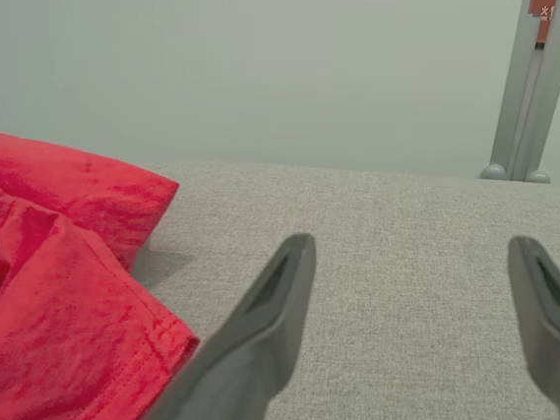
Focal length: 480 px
quick q: point <532, 15> under 12 inches from the cam? Return a boolean.

False

Is distance camera to point <327, 203> smaller than 6.1 inches? Return a boolean.

False

point <135, 155> further from lens than point <513, 90>
Return a boolean.

True

i need the depth for point <307, 8>
(Unit: inches)

Roughly 25.5 inches.

In this picture, how far from the camera is point <44, 367>? (Unit: inches)

7.8 inches.

What's the distance from my viewpoint to point <37, 17>? (Unit: inches)

The camera is 28.6 inches from point <37, 17>.

Distance of point <135, 155> relative to point <37, 17>? (Unit: inches)

I'd say 8.6 inches.

